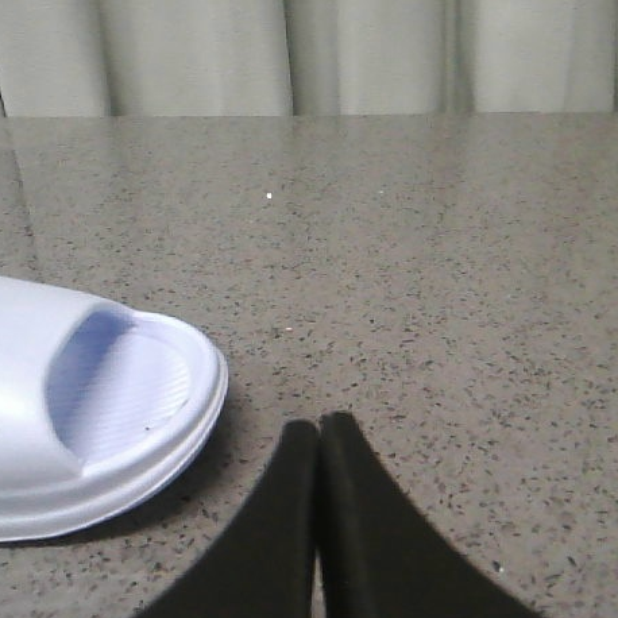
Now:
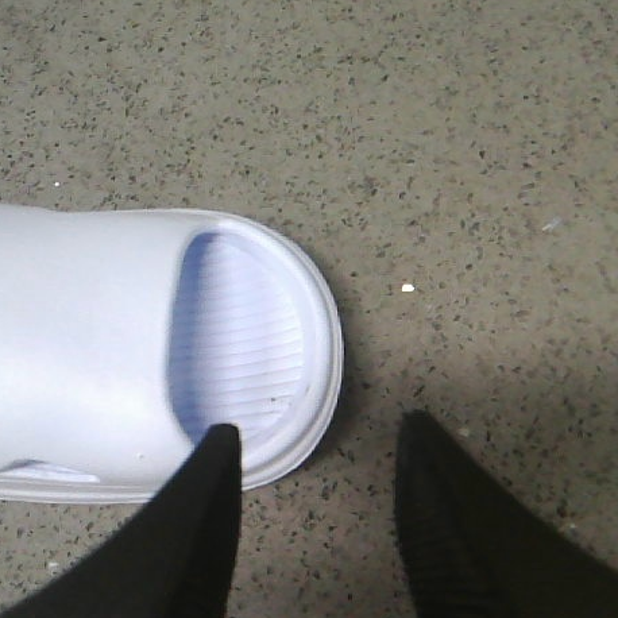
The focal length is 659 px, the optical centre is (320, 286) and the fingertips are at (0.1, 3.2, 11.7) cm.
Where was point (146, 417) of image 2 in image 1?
[15, 407]
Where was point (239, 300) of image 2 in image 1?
[139, 368]
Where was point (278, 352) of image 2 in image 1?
[163, 401]
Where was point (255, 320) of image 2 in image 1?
[149, 382]
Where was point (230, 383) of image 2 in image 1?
[111, 419]
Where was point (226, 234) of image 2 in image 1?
[139, 324]
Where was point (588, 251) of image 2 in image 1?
[457, 381]
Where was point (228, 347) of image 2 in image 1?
[118, 397]
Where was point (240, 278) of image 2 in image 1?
[145, 356]
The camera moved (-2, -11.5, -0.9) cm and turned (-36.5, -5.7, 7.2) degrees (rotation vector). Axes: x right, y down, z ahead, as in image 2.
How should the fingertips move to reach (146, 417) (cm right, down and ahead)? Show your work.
Same point in image 1: (15, 407)
Lens distortion: small
Corrected for the turn = (15, 407) rotated by (36.5, 5.7, -7.2) degrees = (64, 5)
Shift in y = 5 − 417 = -412 px
Pixels from centre = 5 − 286 = -281 px
Depth = (focal length × move down − pixels from centre × move ahead) / shift = (659 × (-11.5) − (-281) × (-0.9)) / (-412) = (-7578.5 − 252.9) / (-412) = -7831.4 / (-412) = 19.0 cm
Right of the camera = (x − centre x) × depth / focal length = (146 − 320) × 19.0 / 659 = -5.0 cm
Down from the camera = (y − centre y) × depth / focal length = (417 − 286) × 19.0 / 659 = 3.8 cm
Offset = (right, down, depth) − fingertips = (-5.0, 3.8, 19.0) − (0.1, 3.2, 11.7) = (-5.1, 0.6, 7.3) cm
Between the fingers? no
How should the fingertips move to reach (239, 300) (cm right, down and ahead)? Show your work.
Same point in image 1: (139, 368)
Lens distortion: small
Corrected for the turn = (139, 368) rotated by (36.5, 5.7, -7.2) degrees = (176, -59)
Shift in y = -59 − 300 = -359 px
Pixels from centre = -59 − 286 = -345 px
Depth = (focal length × move down − pixels from centre × move ahead) / shift = (659 × (-11.5) − (-345) × (-0.9)) / (-359) = (-7578.5 − 310.5) / (-359) = -7889 / (-359) = 22.0 cm
Right of the camera = (x − centre x) × depth / focal length = (239 − 320) × 22.0 / 659 = -2.7 cm
Down from the camera = (y − centre y) × depth / focal length = (300 − 286) × 22.0 / 659 = 0.5 cm
Offset = (right, down, depth) − fingertips = (-2.7, 0.5, 22.0) − (0.1, 3.2, 11.7) = (-2.8, -2.7, 10.3) cm
Between the fingers? no
